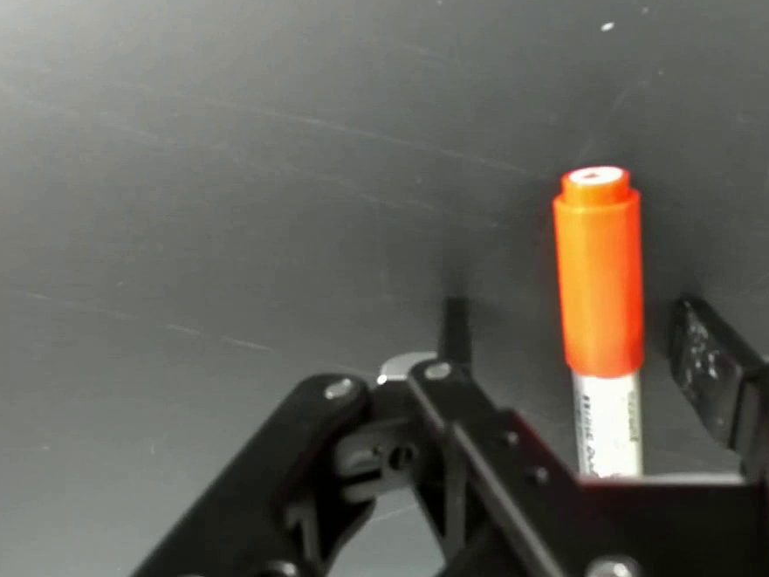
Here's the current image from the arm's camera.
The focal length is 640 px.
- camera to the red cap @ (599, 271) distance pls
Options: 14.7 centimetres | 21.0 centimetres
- 14.7 centimetres
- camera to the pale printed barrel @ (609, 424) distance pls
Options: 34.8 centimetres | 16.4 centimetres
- 16.4 centimetres
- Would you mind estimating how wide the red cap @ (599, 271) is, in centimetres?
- 1.9 centimetres.
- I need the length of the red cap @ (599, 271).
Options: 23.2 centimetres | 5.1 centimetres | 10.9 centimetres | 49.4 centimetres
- 5.1 centimetres
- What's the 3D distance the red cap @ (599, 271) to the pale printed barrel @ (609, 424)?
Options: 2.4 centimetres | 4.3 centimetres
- 4.3 centimetres
